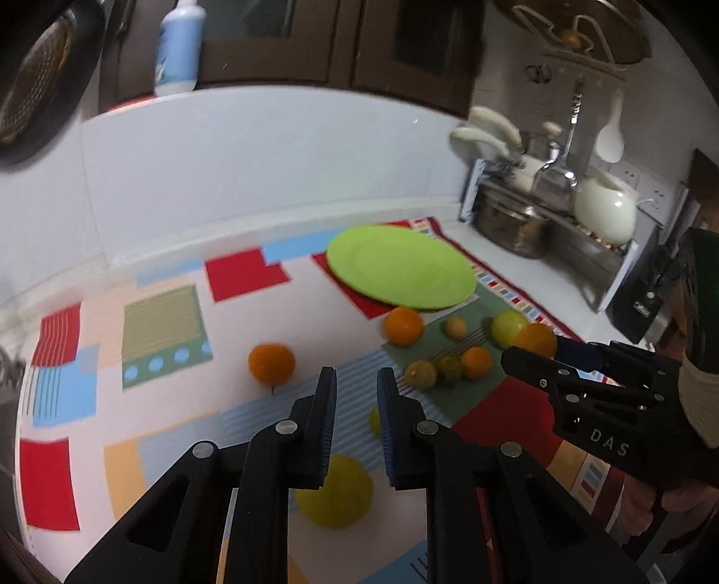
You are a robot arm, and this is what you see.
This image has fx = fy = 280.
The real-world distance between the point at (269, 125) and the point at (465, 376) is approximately 15 inches.
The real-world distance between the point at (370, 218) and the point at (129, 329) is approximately 16 inches.
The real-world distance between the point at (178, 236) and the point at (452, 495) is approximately 16 inches.
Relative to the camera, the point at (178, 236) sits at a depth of 12 inches.
